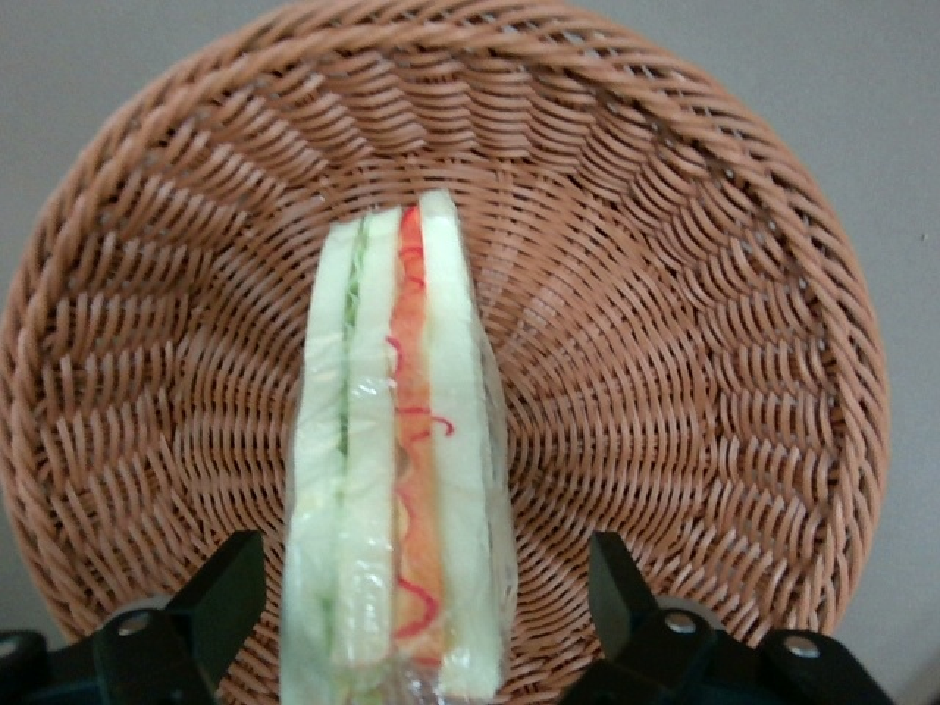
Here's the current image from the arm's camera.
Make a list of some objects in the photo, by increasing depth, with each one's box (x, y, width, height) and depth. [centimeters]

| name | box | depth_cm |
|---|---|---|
| wrapped sandwich | [281, 191, 236, 514] | 12.4 |
| brown wicker basket | [0, 0, 887, 704] | 21.9 |

